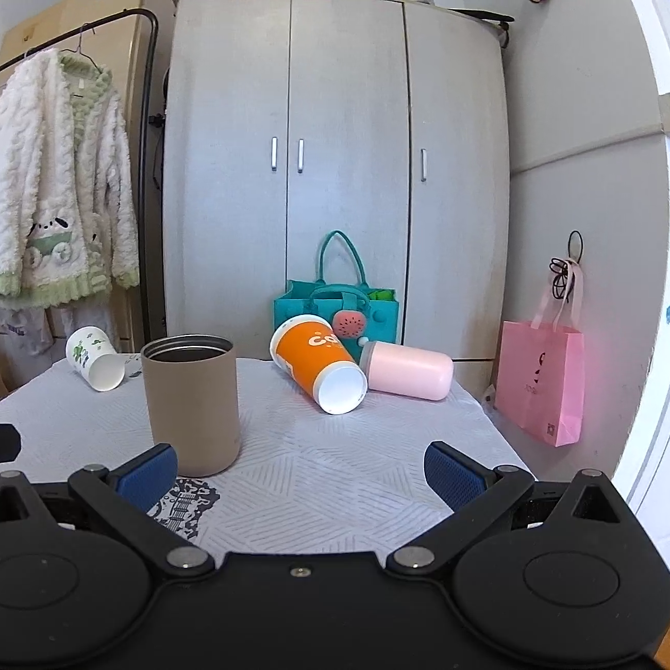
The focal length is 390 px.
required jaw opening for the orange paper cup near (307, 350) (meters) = 0.07
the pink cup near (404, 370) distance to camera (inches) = 17
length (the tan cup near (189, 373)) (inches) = 5
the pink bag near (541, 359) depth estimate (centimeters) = 79
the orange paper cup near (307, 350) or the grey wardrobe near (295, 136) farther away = grey wardrobe
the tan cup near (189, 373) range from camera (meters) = 0.26
